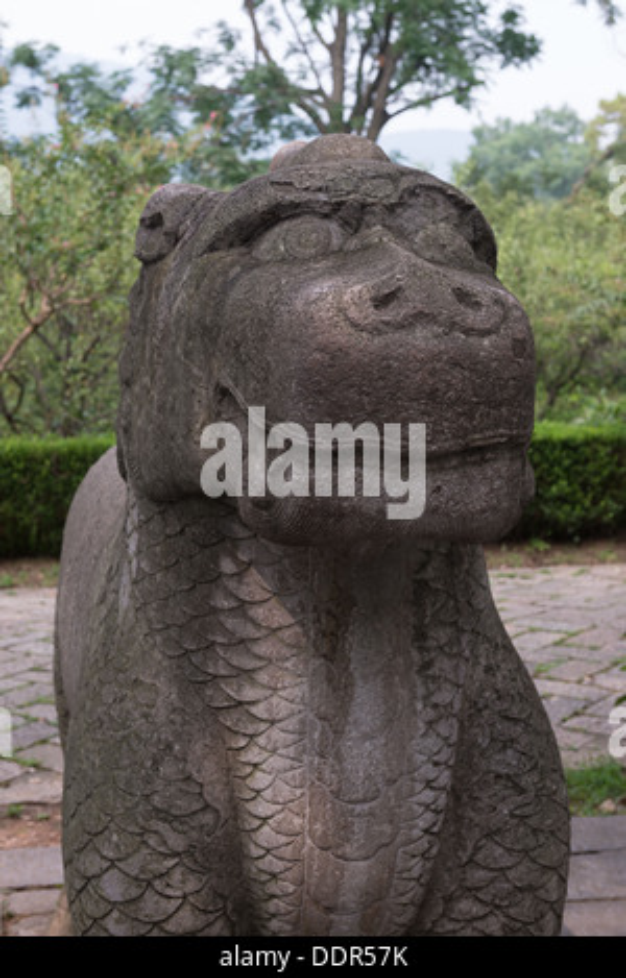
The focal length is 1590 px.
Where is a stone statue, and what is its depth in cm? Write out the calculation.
Location: (307, 605)
Edges: (301, 931), (326, 136)
Size in pixels = √((326 - 301)² + (931 - 136)²) = 795 px
True size ≈ 140.0 cm
Depth = focal length × true size / size in pixels = 1590 × 140.0 / 795 = 280.0 cm
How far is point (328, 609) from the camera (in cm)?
276.1
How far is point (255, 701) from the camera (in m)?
2.786
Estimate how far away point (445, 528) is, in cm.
251.3
